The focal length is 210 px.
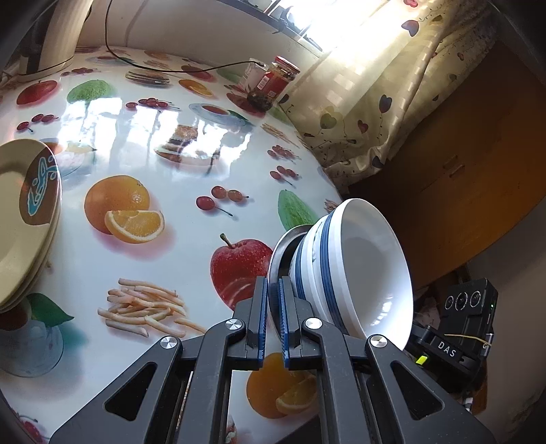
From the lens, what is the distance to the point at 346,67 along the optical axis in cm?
45.0

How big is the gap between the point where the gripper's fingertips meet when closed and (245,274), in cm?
7.0

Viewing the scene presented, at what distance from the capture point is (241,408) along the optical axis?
0.120 metres

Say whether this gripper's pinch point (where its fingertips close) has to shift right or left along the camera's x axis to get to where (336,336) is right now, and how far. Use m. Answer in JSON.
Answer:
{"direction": "right", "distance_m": 0.025}

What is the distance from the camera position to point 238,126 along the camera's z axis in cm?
33.5

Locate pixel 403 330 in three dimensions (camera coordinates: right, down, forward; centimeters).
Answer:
(10.1, 7.8, 12.3)

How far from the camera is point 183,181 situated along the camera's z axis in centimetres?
20.5

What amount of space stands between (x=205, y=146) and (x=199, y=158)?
1.20 inches

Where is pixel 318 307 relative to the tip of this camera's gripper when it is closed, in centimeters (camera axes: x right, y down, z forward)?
(2.3, 0.4, -3.4)

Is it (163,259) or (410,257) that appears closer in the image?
(163,259)

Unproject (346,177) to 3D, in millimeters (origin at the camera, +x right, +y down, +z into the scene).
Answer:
(246, -167, 641)

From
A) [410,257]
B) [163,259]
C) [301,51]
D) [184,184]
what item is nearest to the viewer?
[163,259]

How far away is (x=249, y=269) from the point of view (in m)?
0.201

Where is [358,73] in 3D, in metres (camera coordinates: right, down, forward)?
(0.248, -0.445, 0.439)

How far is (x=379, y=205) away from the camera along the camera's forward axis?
96.8cm

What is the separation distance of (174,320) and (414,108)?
41.72 inches

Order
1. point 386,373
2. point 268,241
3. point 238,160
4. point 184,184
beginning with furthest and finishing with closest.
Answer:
point 238,160
point 268,241
point 184,184
point 386,373

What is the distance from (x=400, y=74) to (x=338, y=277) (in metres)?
0.689

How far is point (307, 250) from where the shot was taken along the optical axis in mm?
115

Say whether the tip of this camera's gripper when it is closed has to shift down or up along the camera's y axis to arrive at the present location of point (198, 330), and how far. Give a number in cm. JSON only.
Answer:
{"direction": "down", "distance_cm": 4.3}

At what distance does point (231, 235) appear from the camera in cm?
20.9

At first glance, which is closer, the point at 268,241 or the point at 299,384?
the point at 299,384

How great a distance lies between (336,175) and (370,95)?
1.051 ft

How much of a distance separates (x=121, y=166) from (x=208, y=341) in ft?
0.633

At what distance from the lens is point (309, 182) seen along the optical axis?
368 millimetres

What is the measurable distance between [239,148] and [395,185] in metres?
0.902
